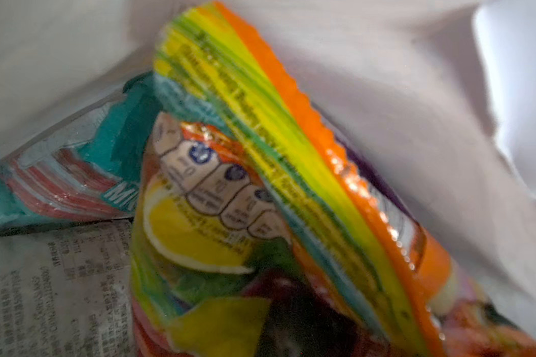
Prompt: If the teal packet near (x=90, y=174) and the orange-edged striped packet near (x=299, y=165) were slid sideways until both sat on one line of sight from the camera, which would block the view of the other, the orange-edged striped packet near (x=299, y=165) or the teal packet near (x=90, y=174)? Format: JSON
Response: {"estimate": "the orange-edged striped packet"}

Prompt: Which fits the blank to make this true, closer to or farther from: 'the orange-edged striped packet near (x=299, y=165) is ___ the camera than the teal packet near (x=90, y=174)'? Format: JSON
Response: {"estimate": "closer to"}

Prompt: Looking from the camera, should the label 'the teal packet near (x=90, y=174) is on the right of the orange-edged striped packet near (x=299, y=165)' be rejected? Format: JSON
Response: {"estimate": "yes"}

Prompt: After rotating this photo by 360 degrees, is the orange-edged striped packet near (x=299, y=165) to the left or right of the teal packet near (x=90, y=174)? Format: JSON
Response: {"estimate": "right"}

